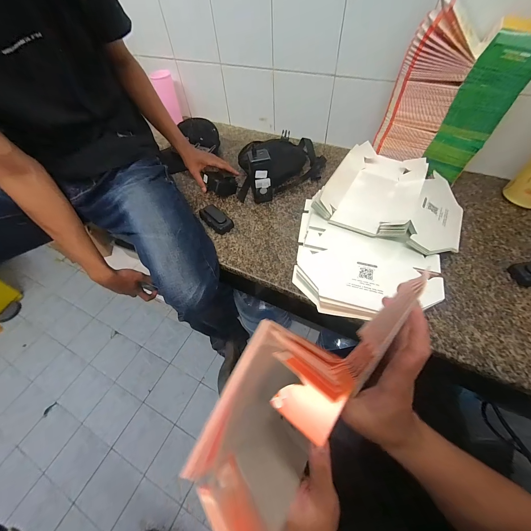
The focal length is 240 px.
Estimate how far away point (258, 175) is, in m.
0.618
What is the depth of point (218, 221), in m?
0.636
